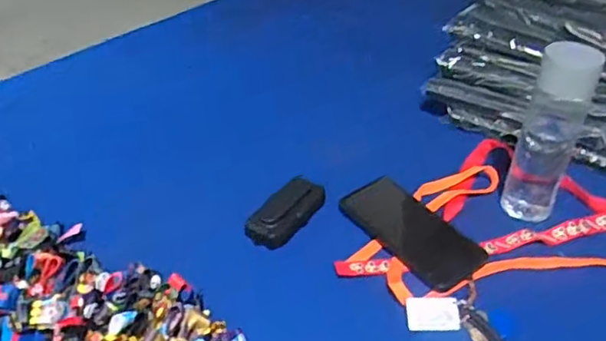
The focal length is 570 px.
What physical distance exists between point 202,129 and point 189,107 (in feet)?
0.184

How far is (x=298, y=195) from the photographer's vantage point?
2.163 feet

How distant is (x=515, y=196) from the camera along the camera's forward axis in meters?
0.680

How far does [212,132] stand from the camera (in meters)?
0.898

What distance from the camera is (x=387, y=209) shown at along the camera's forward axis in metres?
0.650

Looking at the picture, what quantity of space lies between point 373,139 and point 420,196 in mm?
210

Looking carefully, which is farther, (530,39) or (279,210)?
(530,39)

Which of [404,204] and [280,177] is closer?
[404,204]

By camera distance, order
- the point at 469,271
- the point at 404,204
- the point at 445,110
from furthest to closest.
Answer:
the point at 445,110, the point at 404,204, the point at 469,271

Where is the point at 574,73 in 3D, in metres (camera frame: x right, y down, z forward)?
(0.264, -0.094, 0.557)

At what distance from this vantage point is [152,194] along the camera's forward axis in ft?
2.773

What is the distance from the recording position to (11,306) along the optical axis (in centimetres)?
51.1

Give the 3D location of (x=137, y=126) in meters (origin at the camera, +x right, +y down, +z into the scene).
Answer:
(-0.261, -0.070, 0.906)

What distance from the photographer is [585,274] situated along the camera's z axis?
61.9 centimetres

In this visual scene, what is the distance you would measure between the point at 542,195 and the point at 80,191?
62.0cm

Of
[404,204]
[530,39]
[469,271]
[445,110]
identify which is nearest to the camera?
[469,271]

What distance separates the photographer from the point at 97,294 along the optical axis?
1.697 feet

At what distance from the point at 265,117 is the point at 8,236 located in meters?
0.425

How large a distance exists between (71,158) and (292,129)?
1.094ft

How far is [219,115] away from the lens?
91.5 centimetres

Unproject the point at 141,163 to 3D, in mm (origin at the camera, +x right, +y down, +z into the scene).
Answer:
(-244, -11, 865)

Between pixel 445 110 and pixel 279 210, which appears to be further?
pixel 445 110

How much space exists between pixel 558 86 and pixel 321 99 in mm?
404
